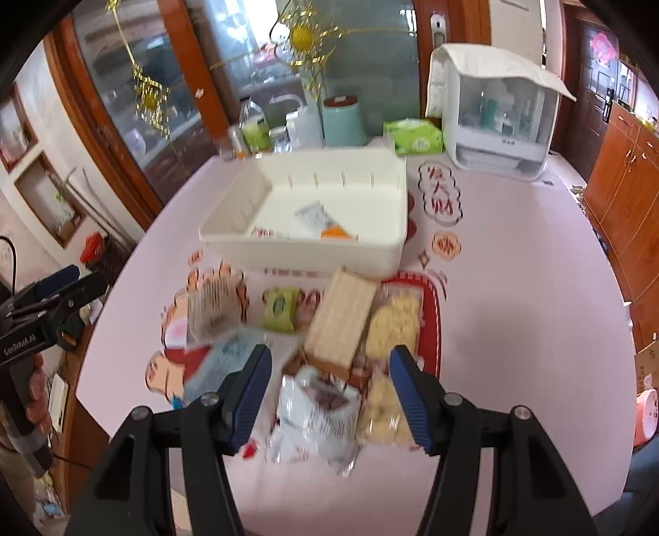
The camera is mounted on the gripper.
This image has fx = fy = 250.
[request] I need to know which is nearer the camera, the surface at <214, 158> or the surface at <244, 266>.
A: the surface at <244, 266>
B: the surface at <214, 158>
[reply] A
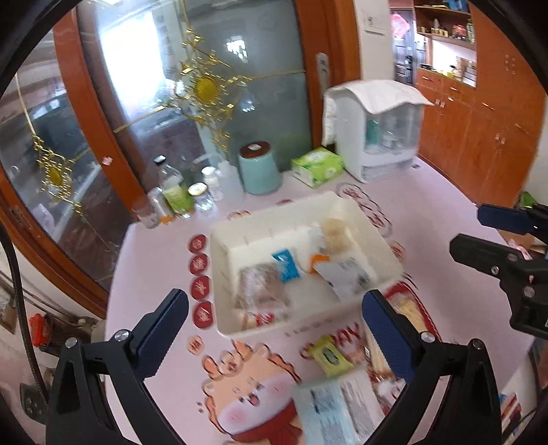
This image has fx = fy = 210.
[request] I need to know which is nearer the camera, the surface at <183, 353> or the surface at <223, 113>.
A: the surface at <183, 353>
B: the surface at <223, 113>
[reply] A
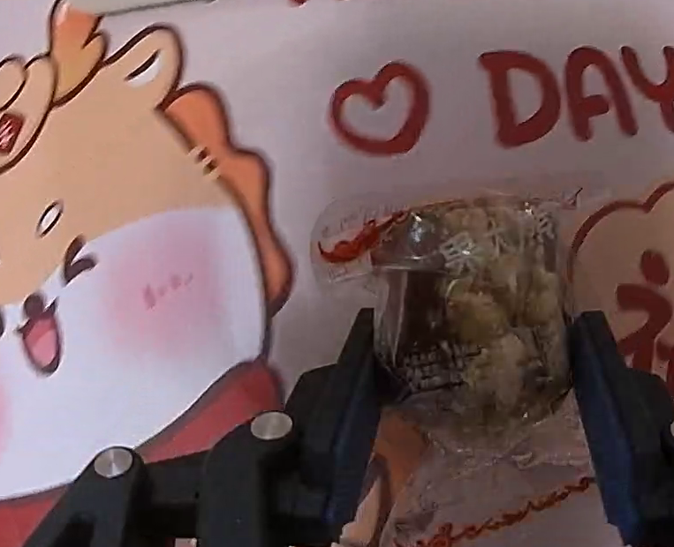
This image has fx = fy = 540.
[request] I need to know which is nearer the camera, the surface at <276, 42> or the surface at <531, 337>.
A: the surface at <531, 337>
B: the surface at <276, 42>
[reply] A
